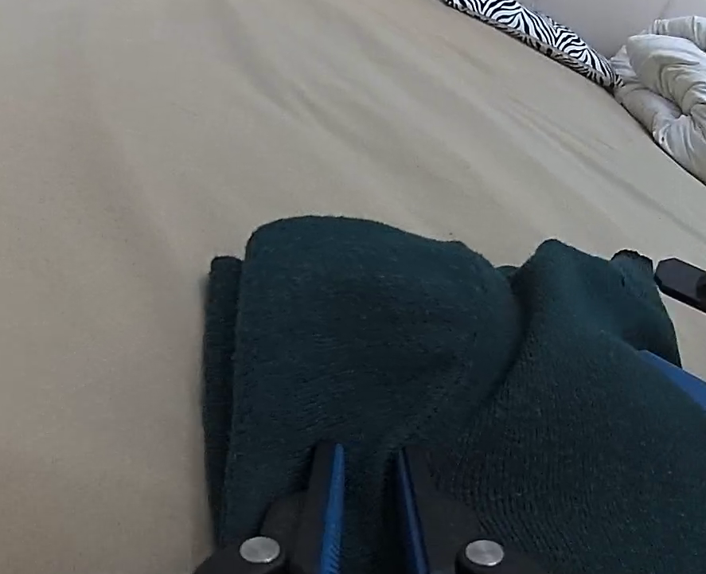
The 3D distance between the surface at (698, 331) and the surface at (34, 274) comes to 17.3 in.
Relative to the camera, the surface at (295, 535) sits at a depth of 3.2 in.
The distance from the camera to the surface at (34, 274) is 5.7 in.
